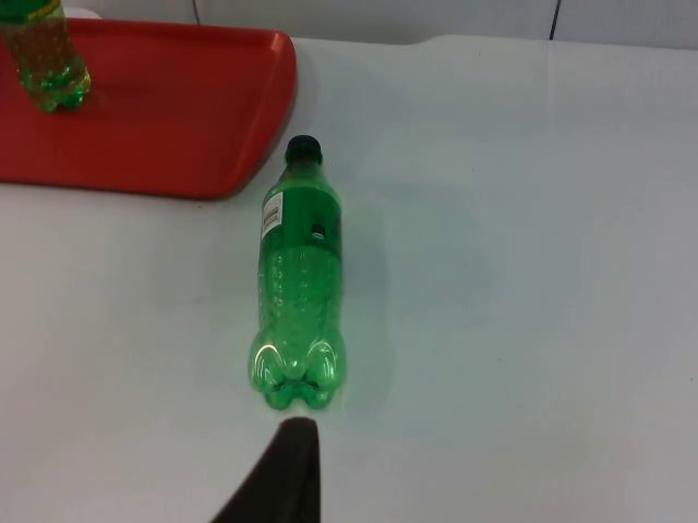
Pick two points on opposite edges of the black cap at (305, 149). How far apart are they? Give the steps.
Real size ~ 2.7 cm
Endpoints: (287, 149), (320, 149)
Size in the image = 320 - 287 = 33 px
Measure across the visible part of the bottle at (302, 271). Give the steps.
Real size ~ 5.7 cm
Endpoints: (258, 273), (341, 271)
Size in the image = sqrt((341 - 258)**2 + (273 - 271)**2) = 83 px
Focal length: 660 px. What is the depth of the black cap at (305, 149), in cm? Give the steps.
Distance = focal length * real size / size in the image = 660 * 2.7 / 33 = 54.0 cm
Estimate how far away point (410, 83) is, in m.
0.676
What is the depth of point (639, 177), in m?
0.579
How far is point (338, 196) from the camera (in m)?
0.571
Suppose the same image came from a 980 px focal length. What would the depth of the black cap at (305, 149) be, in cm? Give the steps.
Distance = focal length * real size / size in the image = 980 * 2.7 / 33 = 80.2 cm
